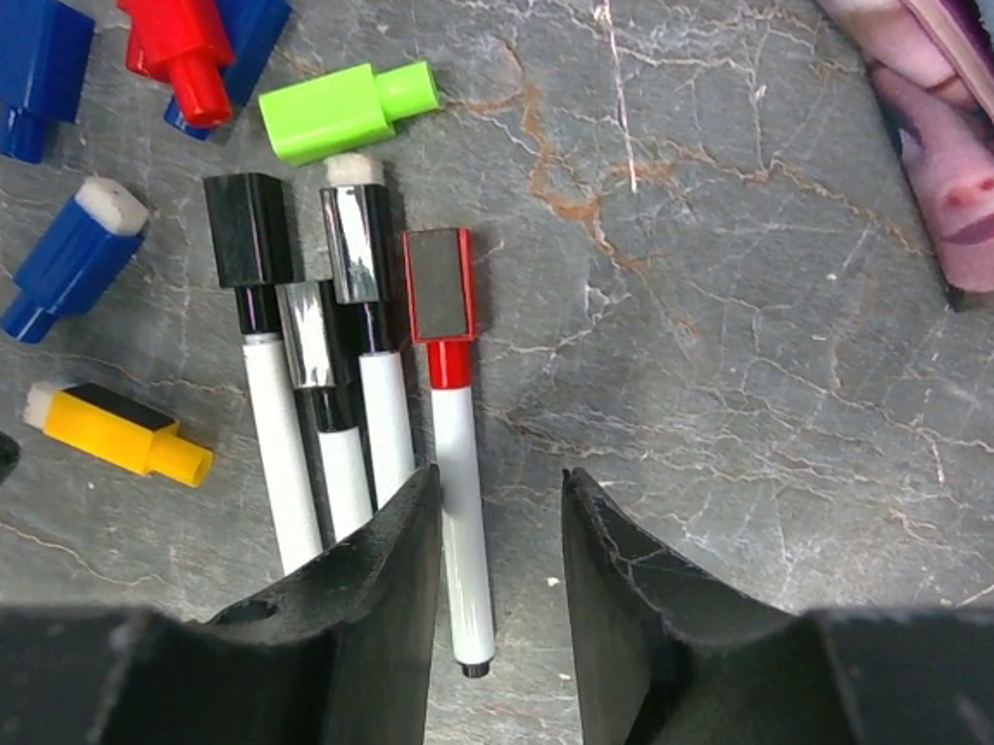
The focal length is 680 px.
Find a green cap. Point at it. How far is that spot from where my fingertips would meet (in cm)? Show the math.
Where the fingertips would meet: at (500, 490), depth ≈ 14.9 cm
Green cap: at (330, 114), depth ≈ 13.3 cm
Ahead = object depth − fingertip depth = 13.3 − 14.9 = -1.6 cm
Right of the fingertips ≈ -3.4 cm
Down from the fingertips ≈ -7.6 cm
Distance = √(ahead² + right² + down²) = √((-1.6)² + (-3.4)² + (-7.6)²) = 8.5 cm
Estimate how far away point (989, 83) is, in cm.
12.0
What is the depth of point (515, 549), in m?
0.162
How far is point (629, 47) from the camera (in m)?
0.138
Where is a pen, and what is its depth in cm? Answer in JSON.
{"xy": [437, 256], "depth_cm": 13.7}
